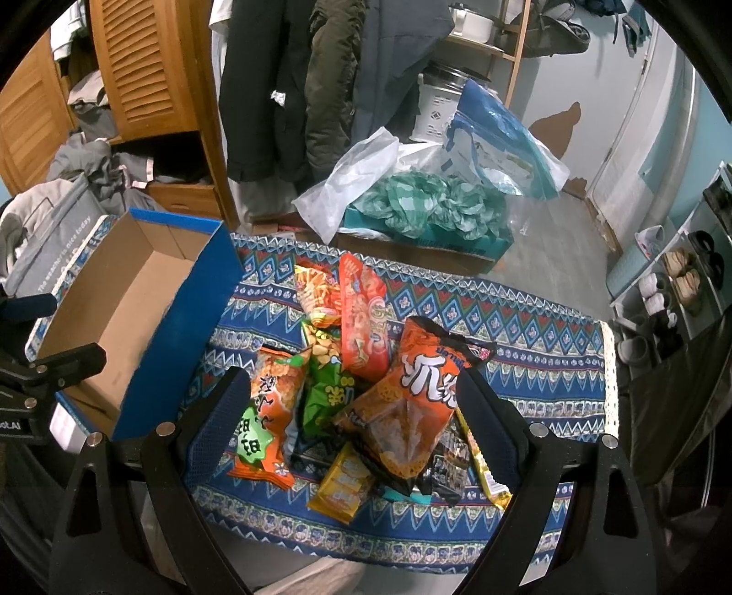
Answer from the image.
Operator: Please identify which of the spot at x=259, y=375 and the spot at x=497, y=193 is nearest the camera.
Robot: The spot at x=259, y=375
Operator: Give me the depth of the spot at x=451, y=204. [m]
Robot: Roughly 0.463 metres
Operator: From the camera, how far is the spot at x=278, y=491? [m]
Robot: Roughly 0.252 metres
